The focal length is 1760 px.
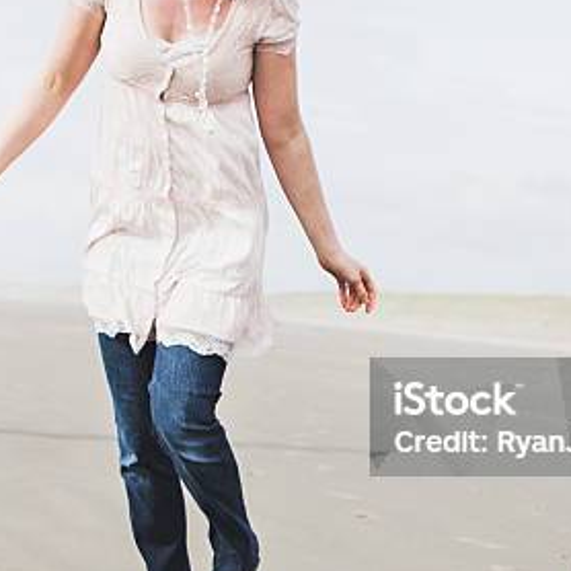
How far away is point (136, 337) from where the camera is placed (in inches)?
178

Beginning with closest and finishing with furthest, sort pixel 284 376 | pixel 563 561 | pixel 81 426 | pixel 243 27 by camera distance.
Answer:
pixel 243 27, pixel 563 561, pixel 81 426, pixel 284 376

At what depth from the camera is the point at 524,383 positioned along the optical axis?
12.8 m

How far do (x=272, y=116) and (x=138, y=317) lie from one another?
2.07ft

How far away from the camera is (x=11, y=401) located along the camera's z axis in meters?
11.2

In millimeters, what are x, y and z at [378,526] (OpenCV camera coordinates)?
(372, 961, 7068)

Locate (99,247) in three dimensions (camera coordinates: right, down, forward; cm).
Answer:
(-49, -10, 464)

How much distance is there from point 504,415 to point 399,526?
4.43m

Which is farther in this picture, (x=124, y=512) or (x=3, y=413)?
(x=3, y=413)

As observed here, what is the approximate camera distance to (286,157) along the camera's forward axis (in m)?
4.66

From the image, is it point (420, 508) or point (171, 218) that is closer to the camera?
point (171, 218)

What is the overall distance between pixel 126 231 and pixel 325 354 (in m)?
10.7

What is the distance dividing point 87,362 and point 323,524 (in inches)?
285

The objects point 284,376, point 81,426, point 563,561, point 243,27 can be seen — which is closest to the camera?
point 243,27

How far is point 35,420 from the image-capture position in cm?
1035

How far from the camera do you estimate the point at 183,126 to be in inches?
176

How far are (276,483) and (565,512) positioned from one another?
135 centimetres

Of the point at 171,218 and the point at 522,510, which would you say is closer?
the point at 171,218

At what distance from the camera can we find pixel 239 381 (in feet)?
41.2

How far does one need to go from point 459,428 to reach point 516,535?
4.25m

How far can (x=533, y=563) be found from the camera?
6.39 metres

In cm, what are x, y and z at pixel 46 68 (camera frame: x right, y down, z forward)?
(-64, -58, 465)

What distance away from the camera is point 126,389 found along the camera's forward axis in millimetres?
4635
